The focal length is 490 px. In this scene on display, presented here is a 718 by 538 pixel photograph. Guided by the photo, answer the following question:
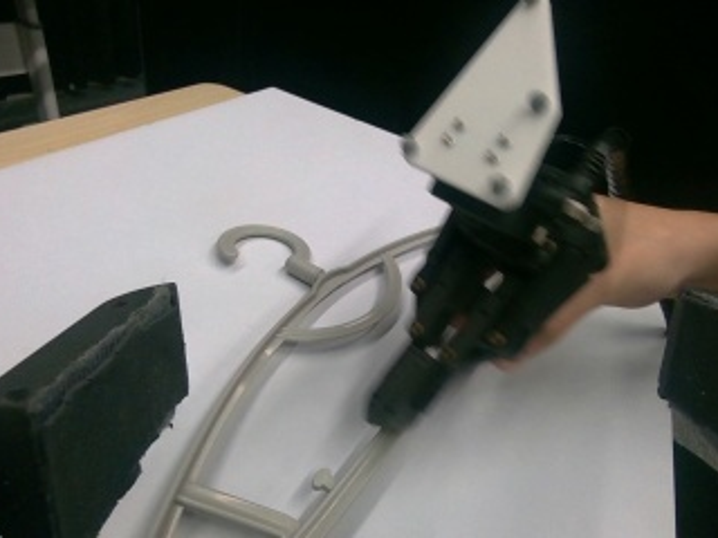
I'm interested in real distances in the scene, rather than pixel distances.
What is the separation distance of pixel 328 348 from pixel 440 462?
3.69 inches

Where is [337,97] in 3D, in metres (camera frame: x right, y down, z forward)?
(-0.056, -0.455, 1.294)

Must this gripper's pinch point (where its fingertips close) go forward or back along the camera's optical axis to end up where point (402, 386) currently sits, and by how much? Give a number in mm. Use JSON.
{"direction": "forward", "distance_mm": 103}

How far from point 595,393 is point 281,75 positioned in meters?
1.29

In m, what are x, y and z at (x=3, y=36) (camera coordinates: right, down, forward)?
(-1.090, -0.713, 1.532)

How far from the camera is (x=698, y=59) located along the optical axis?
0.78m

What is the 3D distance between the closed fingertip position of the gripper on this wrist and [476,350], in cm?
11.0

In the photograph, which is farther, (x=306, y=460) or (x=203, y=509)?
(x=306, y=460)

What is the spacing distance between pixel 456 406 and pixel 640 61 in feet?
2.71

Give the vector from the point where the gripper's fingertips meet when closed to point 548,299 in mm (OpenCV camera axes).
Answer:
(65, 5, 89)

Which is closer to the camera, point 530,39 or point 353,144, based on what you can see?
point 530,39

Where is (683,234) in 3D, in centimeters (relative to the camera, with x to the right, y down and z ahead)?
(15.9, -1.7, 23.1)

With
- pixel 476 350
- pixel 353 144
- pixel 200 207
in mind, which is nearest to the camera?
pixel 476 350

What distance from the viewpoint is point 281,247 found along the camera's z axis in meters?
0.37

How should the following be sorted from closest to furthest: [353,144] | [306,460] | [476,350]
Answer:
[476,350] < [306,460] < [353,144]

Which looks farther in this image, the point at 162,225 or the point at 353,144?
the point at 353,144

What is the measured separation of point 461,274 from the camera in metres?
0.22

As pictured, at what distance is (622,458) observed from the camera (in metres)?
0.27

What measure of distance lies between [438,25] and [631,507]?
1.06m

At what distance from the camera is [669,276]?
0.757 feet

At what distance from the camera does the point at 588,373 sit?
1.035 ft

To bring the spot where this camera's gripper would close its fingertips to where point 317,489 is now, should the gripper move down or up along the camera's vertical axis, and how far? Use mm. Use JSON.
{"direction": "down", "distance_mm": 96}

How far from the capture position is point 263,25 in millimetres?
1330

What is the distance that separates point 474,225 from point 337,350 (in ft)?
0.41

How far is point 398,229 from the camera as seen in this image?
1.370ft

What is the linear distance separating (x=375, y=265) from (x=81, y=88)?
2313mm

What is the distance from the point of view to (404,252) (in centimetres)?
38.7
